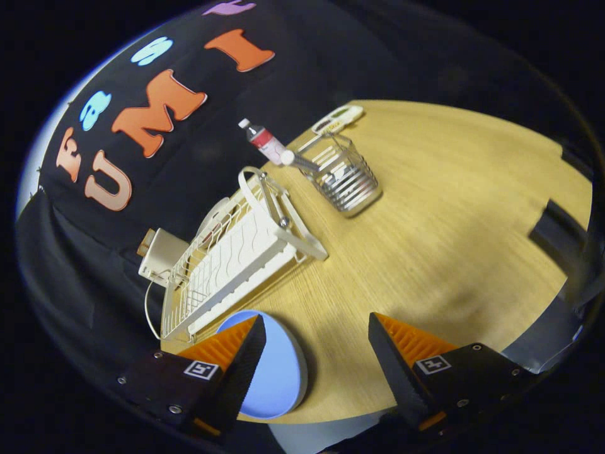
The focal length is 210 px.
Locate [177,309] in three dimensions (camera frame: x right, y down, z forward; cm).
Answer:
(-39.5, 28.7, 51.0)

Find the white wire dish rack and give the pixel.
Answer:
(238, 258)

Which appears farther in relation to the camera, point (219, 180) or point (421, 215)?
point (219, 180)

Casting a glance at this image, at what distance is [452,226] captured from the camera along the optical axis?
179mm

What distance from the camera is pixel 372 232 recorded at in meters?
0.249

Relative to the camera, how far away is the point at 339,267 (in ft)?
0.804

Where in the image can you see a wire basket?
(345,180)

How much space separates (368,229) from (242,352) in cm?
21.6

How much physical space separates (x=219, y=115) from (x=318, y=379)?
2.699 feet

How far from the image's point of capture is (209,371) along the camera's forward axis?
0.060 metres

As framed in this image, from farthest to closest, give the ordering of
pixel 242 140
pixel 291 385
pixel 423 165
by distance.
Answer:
pixel 242 140
pixel 423 165
pixel 291 385

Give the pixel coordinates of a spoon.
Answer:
(302, 162)

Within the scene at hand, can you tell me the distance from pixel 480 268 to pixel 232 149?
0.787 meters

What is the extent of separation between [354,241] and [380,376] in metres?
0.185

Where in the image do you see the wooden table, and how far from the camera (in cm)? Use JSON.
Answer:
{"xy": [446, 239], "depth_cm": 17.6}

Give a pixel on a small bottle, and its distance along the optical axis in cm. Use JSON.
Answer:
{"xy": [264, 140], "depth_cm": 48.0}

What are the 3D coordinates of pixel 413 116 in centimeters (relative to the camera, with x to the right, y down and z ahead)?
(25.6, -30.4, 37.1)

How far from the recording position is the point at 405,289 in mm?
174

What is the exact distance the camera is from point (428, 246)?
0.187 metres

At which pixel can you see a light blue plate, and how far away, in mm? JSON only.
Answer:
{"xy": [275, 372], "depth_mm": 187}

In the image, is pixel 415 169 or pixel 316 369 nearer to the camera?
pixel 316 369

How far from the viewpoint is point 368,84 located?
0.591m

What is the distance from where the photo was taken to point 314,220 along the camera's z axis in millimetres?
337
